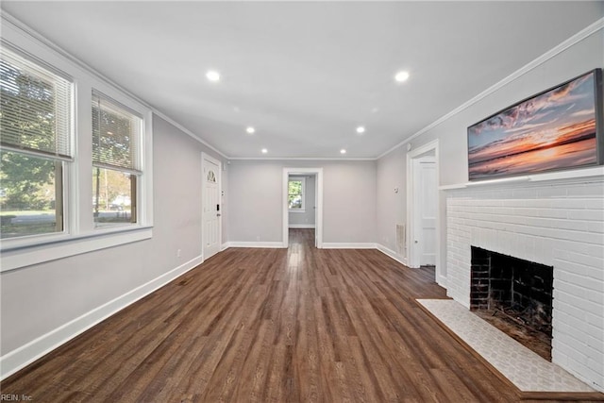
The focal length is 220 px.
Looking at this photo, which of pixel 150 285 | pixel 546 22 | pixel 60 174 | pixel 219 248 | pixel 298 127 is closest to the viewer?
pixel 546 22

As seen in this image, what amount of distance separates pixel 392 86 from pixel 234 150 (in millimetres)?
3852

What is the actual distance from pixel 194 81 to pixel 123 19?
2.47ft

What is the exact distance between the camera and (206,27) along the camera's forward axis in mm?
1568

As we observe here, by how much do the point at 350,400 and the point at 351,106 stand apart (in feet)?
9.41

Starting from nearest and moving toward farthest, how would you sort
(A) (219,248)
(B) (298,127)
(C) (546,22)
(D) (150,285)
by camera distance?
(C) (546,22), (D) (150,285), (B) (298,127), (A) (219,248)

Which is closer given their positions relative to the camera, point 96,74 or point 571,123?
point 571,123

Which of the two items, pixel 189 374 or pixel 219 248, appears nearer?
pixel 189 374

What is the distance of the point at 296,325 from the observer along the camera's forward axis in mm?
2211

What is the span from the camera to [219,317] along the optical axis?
2.34 meters

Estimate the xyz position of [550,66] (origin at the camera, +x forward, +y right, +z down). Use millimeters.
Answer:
(1836, 2067, -1122)

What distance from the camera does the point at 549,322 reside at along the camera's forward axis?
2037 millimetres

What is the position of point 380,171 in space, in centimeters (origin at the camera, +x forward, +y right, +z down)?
(570, 203, -78)

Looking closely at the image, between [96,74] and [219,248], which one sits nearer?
[96,74]

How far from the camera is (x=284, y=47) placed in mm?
1754

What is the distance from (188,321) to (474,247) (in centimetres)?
323

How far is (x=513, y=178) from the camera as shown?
197 cm

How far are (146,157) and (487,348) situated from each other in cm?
420

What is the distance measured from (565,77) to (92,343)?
4.46m

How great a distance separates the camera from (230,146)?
489cm

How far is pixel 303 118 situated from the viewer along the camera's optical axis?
10.6 ft

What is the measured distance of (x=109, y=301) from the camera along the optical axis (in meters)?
2.34

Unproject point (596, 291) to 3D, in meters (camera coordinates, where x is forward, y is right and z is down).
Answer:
(1.47, 1.97, 0.60)
